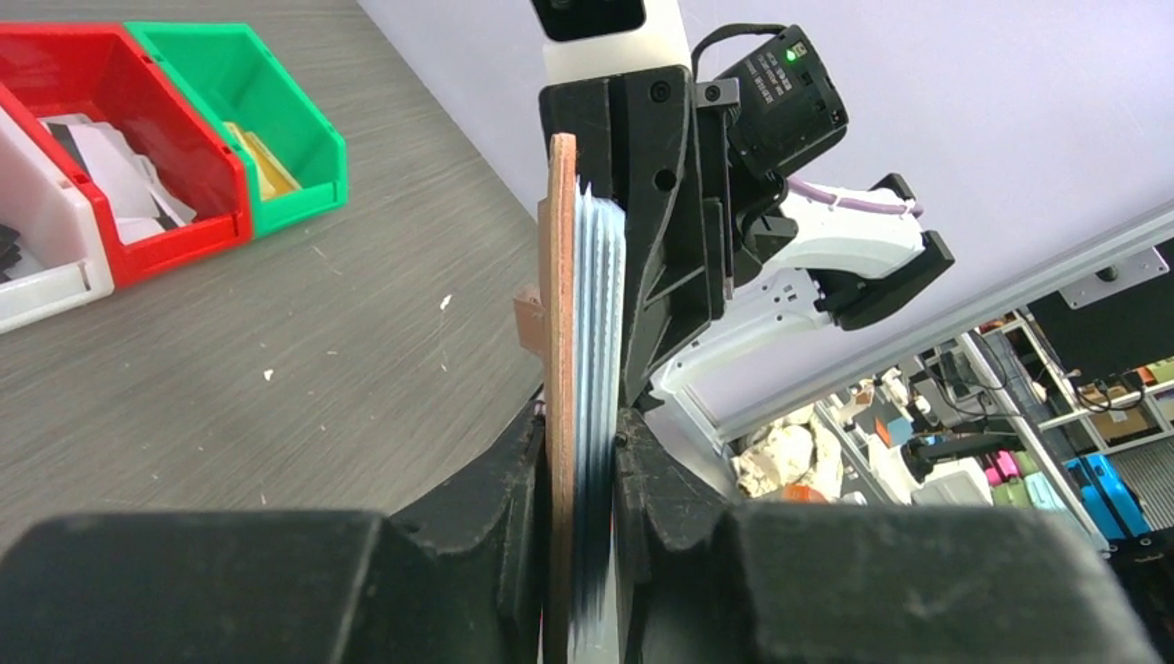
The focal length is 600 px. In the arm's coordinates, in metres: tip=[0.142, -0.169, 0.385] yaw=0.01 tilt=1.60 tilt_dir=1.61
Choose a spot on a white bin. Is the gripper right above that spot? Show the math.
White bin: at (58, 275)
Where the gripper would land: below the image
Error right in the image ≈ -0.150 m
Error up in the image ≈ 0.197 m
Image right, in the arm's axes = (cos(yaw), sin(yaw)) = (cos(0.01), sin(0.01)) = (1.000, 0.010)
Image up, in the arm's axes = (-sin(yaw), cos(yaw)) = (-0.010, 1.000)
Move = error right * image right + error up * image up = -0.150 * (1.000, 0.010) + 0.197 * (-0.010, 1.000) = (-0.152, 0.196) m
Target = tip + move = (0.142, -0.169) + (-0.152, 0.196) = (-0.010, 0.027) m
Length of the move = sqrt((-0.152)^2 + 0.196^2) = 0.248 m
Lined up (within 0.02 m)? 0.248 >= 0.02, so no
